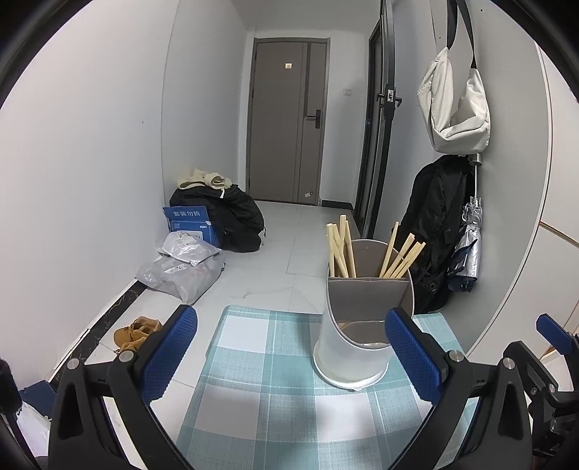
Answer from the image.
What's the camera depth reading for the surface at (x=173, y=108)? Tell me briefly.
1.016 m.
If I'm looking through this camera, how far away is the surface at (x=160, y=171)? Tell me briefly.
1.058 m.
Give the depth of the surface at (x=303, y=299) relative to the camera. Tell me briefly.
It's about 1.084 m away.
I'm wondering how far the surface at (x=160, y=171) is from the surface at (x=241, y=314). Tell me briefly.
~1.078 m
Camera-to-surface at (x=249, y=90) range? Tell me briefly.
2.002 m from the camera.
